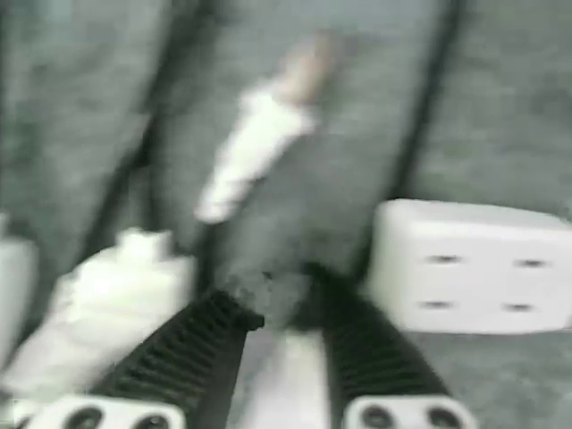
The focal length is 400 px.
The estimated depth of the two-prong plug located at (255,147) from the camera is 103 millimeters.
Of the two, the spot at pixel (547,365) and the slotted white outlet located at (483,269), the one nearest the camera is the slotted white outlet located at (483,269).
As the crow flies, the two-prong plug located at (255,147) to the slotted white outlet located at (483,269) is 61 millimeters.
The distance from the camera to the spot at pixel (510,323) is 96 millimeters.
Seen from the camera, the spot at pixel (251,12) lies at a depth of 96 millimeters.
The distance from the spot at pixel (408,258) to the spot at pixel (547,365) is 67 millimeters.
A straight line from the spot at pixel (510,323) to the spot at pixel (251,12) would be 96 millimeters long.
